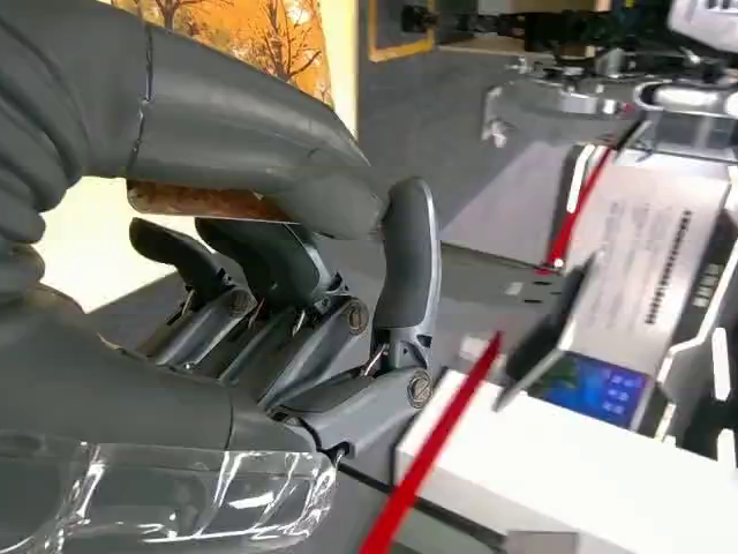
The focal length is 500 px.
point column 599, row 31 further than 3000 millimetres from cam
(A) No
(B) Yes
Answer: (A) No
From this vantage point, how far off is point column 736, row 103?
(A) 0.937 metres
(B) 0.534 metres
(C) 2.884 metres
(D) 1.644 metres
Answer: (D) 1.644 metres
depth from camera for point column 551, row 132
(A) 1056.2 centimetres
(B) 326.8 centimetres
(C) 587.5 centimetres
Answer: (B) 326.8 centimetres
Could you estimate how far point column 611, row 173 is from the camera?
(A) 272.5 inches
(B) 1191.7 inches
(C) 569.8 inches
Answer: (A) 272.5 inches
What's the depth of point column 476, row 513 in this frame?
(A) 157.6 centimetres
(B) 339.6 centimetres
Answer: (B) 339.6 centimetres
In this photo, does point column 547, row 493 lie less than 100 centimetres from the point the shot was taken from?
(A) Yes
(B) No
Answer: (B) No
